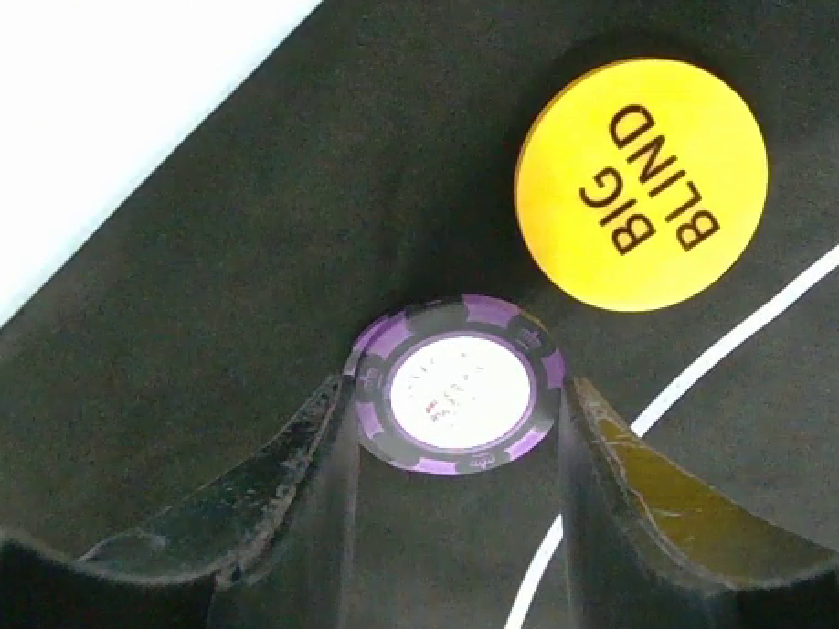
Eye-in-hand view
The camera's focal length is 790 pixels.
The arm sets a ruler down so it separates the yellow button located at (640,172) from the purple-edged chip located at (452,362). Which side of the ruler is the yellow button located at (640,172) on in the image, right or left?
right
To pan the camera from the purple-edged chip located at (452,362) toward the yellow button located at (640,172), which way should it turn, right or left?
right
